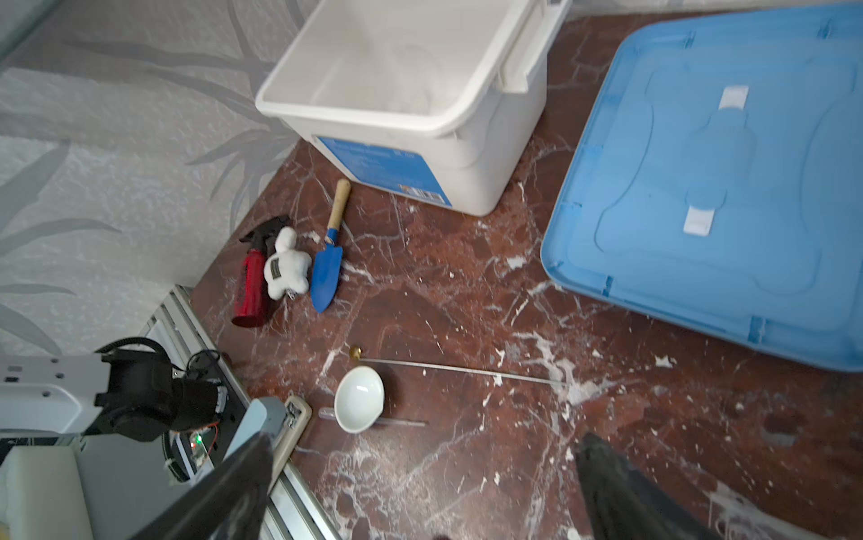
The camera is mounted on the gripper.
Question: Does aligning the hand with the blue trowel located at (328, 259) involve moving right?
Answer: no

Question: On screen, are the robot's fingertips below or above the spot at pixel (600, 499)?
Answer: above

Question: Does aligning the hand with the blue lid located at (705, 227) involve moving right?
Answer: yes

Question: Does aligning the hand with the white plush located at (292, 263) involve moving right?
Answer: no

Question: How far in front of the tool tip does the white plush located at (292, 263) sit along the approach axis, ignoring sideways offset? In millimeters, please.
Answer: ~357 millimeters

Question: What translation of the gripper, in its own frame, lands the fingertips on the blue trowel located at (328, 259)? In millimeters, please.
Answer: 136 millimeters to the left, 107 millimeters down, 365 millimeters forward

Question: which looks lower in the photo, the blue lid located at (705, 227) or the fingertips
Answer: the fingertips

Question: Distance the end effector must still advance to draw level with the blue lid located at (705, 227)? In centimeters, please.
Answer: ~20.2 centimeters

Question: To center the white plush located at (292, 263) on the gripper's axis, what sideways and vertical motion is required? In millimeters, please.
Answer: 189 millimeters to the left, 109 millimeters down

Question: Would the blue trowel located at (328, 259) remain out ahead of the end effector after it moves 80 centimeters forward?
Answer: no

